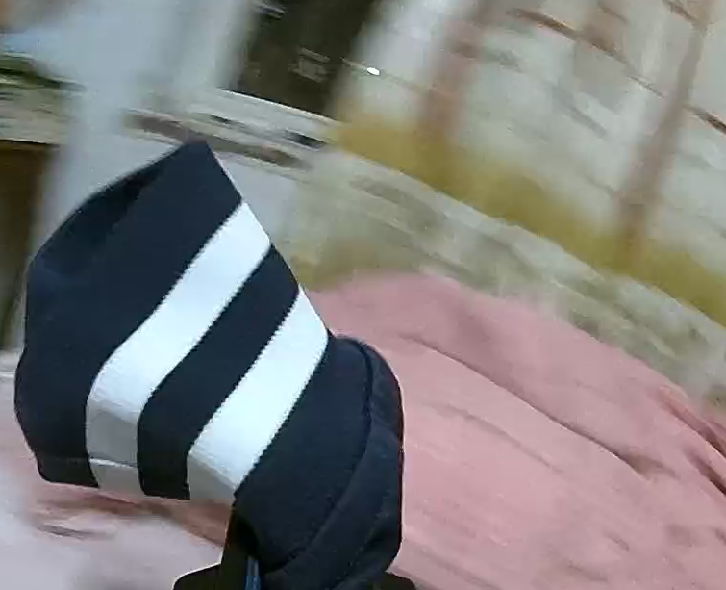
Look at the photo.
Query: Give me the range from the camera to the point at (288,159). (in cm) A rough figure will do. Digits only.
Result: 111
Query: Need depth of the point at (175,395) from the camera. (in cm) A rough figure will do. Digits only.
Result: 9
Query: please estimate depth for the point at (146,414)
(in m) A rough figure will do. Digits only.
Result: 0.09
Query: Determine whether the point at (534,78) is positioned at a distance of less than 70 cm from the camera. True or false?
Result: false
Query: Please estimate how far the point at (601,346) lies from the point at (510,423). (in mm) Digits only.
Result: 284
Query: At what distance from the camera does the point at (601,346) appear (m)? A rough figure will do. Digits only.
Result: 0.68
